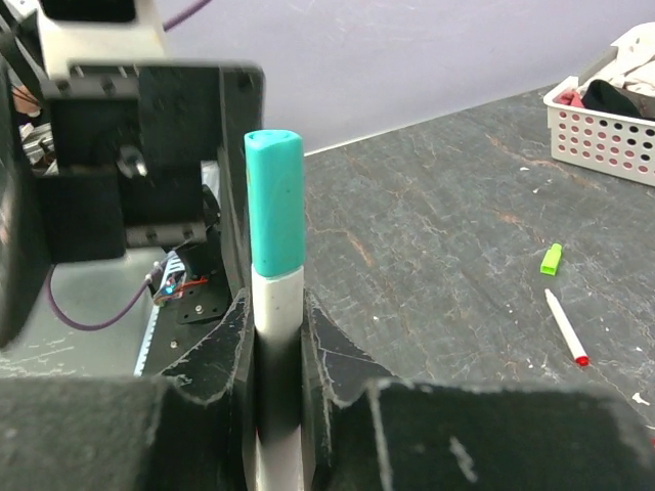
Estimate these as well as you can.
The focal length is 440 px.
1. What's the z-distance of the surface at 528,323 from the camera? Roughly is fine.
About 434 millimeters.
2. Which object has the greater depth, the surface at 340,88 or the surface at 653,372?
The surface at 340,88.
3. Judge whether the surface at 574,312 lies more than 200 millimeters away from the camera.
Yes.
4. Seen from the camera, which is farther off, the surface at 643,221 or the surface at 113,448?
The surface at 643,221.
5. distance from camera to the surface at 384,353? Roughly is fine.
About 449 millimeters.
